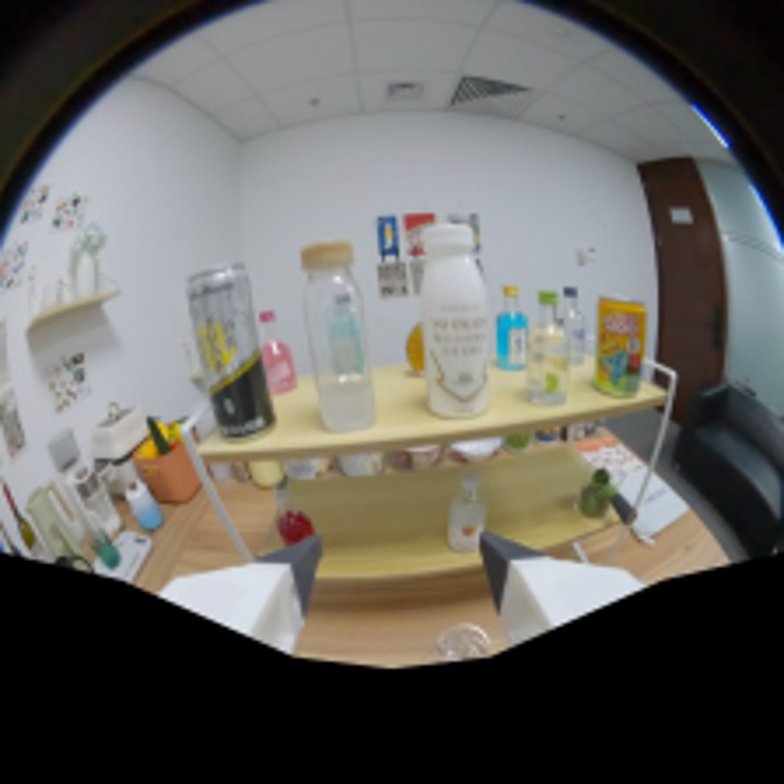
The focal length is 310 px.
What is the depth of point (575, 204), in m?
1.714
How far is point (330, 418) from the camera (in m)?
0.236
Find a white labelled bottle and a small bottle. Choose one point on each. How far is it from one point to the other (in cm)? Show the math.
White labelled bottle: at (456, 316), depth ≈ 21.0 cm
Small bottle: at (467, 512), depth ≈ 28.2 cm
Gap in the image plane ≈ 17.6 cm
Depth gap = 28.2 - 21.0 = 7.2 cm
Straight-line distance = sqrt(gap in the image plane^2 + depth gap^2) = sqrt(17.6^2 + 7.2^2) = 19.0 cm
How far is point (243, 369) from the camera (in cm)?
22.1
